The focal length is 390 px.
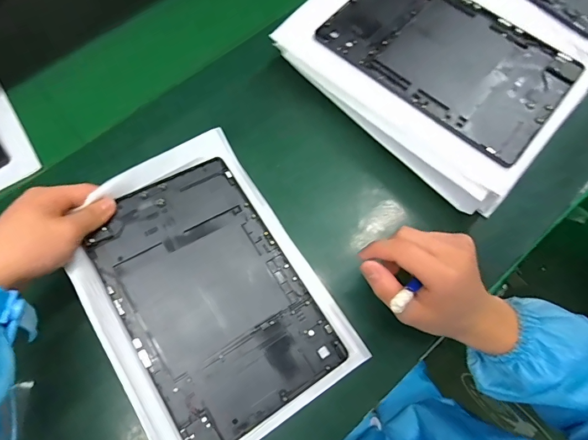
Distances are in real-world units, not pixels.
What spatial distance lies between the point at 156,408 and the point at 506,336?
29.3cm

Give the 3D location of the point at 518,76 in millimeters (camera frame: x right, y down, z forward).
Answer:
(225, -145, 406)

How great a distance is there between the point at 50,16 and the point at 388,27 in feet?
1.88

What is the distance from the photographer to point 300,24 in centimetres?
40.4

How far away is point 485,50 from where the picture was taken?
41.2cm

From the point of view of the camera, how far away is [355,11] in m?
0.43

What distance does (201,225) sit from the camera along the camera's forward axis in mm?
369

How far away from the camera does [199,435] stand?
302 millimetres

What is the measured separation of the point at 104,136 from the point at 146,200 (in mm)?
117

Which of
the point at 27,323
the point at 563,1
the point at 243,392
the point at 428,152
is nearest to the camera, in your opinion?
the point at 27,323

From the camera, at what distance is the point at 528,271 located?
823 millimetres

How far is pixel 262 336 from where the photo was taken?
1.130 ft

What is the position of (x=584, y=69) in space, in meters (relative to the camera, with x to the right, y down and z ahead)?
(0.294, -0.153, 0.412)

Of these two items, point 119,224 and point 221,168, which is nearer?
point 119,224

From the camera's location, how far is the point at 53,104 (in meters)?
0.44

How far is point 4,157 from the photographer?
406 millimetres

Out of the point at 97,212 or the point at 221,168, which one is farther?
the point at 221,168

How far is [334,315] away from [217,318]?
10.9cm

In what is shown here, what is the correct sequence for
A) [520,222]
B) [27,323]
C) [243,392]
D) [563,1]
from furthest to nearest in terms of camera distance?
[563,1]
[520,222]
[243,392]
[27,323]

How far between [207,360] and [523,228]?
346mm

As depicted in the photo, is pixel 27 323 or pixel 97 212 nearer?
pixel 27 323

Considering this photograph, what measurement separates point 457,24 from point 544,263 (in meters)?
0.56

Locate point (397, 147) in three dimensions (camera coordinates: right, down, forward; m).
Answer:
(0.103, -0.073, 0.398)
